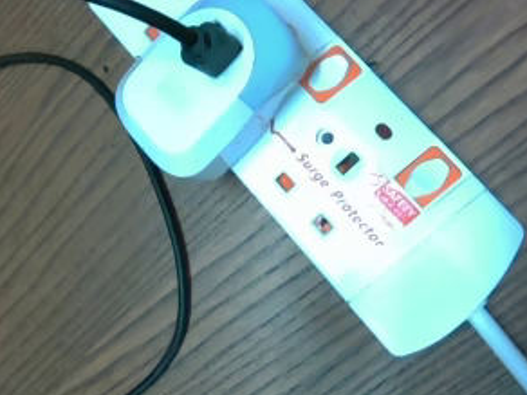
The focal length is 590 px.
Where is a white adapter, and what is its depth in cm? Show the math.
Pixel: (199, 82)
Edges: (145, 152), (279, 18)
Span in pixels = √((279 − 145)² + (152 − 18)²) = 190 px
True span ≈ 6.6 cm
Distance = focal length × true span ÷ span in pixels = 590 × 6.6 ÷ 190 = 20.5 cm
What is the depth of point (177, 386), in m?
0.282
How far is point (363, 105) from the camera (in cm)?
22.1
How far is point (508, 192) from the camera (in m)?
0.227
